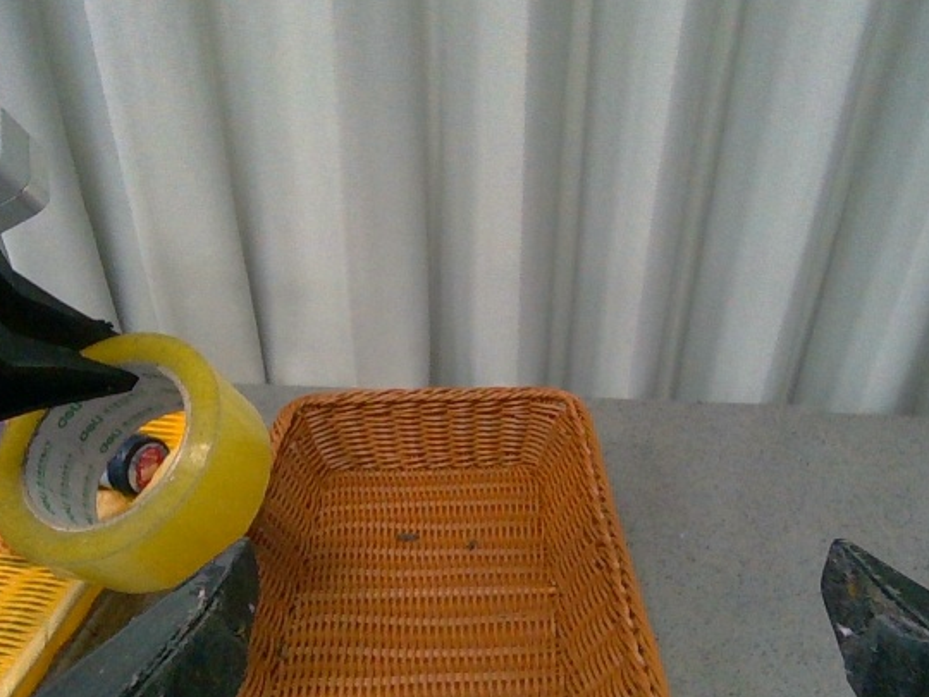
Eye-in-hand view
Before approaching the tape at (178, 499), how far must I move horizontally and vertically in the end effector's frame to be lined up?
Left 12.7 cm; down 10.3 cm

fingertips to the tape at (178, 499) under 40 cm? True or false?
True

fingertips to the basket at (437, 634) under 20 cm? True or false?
False

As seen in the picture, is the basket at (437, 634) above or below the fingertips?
Below

